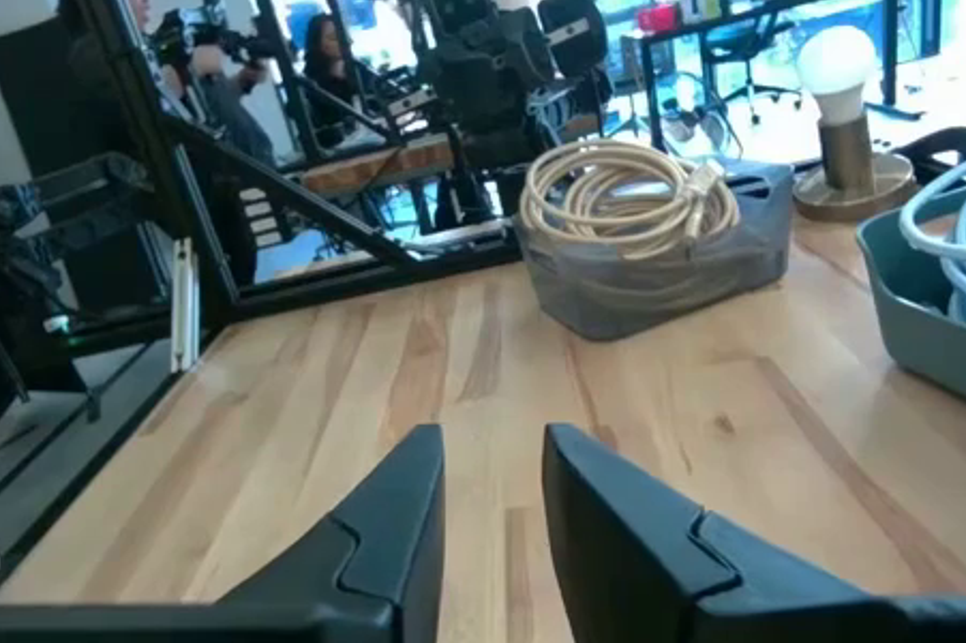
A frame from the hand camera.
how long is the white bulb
76 millimeters.
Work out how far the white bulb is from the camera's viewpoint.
579 millimeters.
